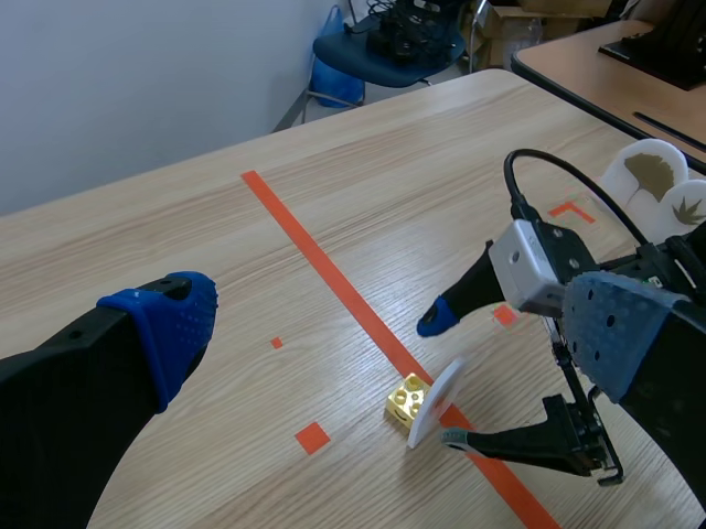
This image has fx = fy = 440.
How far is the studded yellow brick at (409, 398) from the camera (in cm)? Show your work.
Physical size ≈ 3.5 cm
Edge pixels: (395, 416), (423, 382)
Apparent size = √((423 - 395)² + (416 - 382)²) = 44 px
Depth = focal length · physical size / apparent size = 440 · 3.5 / 44 = 35.0 cm
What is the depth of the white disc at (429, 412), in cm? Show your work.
Physical size ≈ 7.6 cm
Edge pixels: (408, 445), (464, 360)
Apparent size = √((464 - 408)² + (445 - 360)²) = 102 px
Depth = focal length · physical size / apparent size = 440 · 7.6 / 102 = 32.8 cm
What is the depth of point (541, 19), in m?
2.052
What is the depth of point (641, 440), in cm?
34.8
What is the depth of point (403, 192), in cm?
53.4
